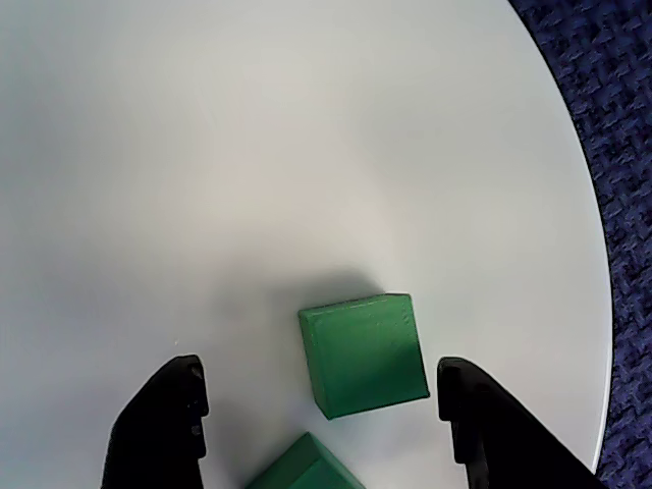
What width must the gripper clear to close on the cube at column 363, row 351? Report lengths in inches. about 0.9 in
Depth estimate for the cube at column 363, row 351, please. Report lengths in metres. about 0.112 m
